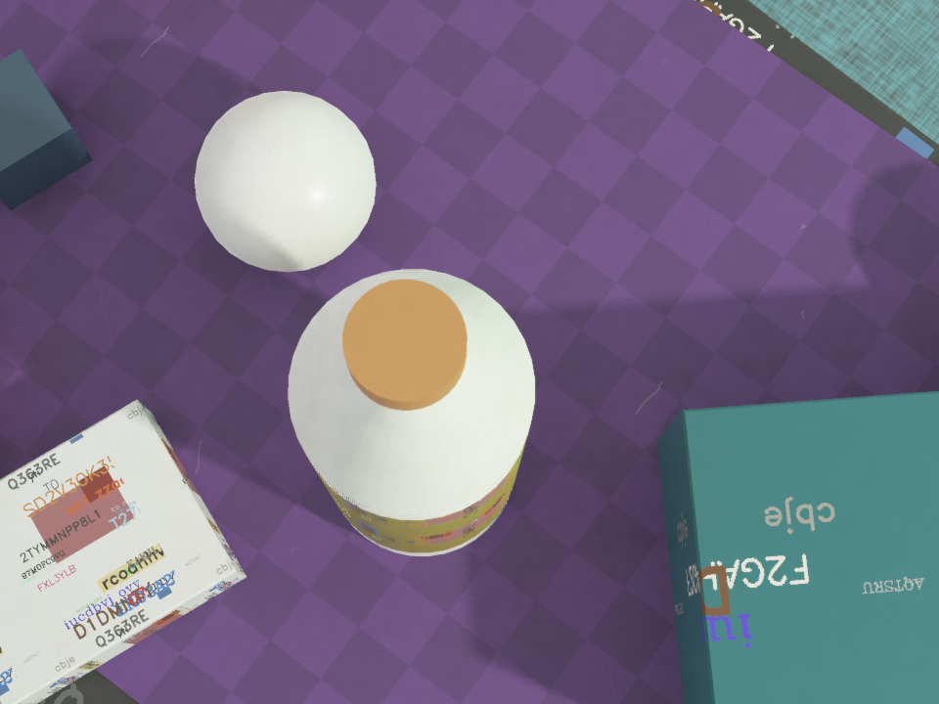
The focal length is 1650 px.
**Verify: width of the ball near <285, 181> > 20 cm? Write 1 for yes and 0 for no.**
0

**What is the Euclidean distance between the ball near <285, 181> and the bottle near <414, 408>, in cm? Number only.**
18.0

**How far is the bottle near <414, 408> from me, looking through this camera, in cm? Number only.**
40.2

